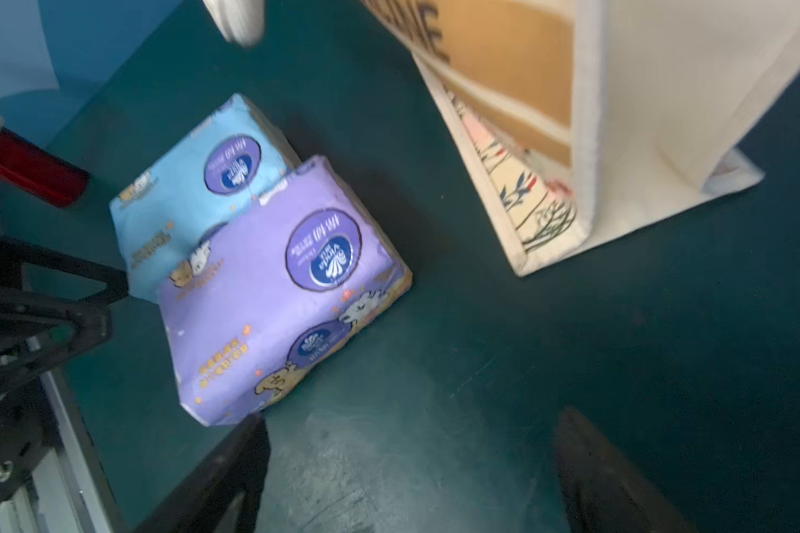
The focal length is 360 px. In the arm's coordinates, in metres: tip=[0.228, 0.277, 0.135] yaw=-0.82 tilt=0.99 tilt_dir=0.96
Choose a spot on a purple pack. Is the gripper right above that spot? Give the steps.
Purple pack: pixel (264, 305)
Spot straight below the gripper: (471, 446)
Error right in the image ~ -0.101 m
Error up in the image ~ 0.064 m
Image right, in the arm's axes = (cos(yaw), sin(yaw)) = (cos(-0.82), sin(-0.82)) = (0.682, -0.731)
Image up, in the arm's axes = (-sin(yaw), cos(yaw)) = (0.731, 0.682)
Move = error right * image right + error up * image up = -0.101 * (0.682, -0.731) + 0.064 * (0.731, 0.682) = (-0.022, 0.117) m
Target = tip + move = (0.228, 0.277) + (-0.022, 0.117) = (0.206, 0.394) m
Length of the move = sqrt((-0.022)**2 + 0.117**2) = 0.119 m
Lined up (within 0.02 m)? 0.119 >= 0.02, so no
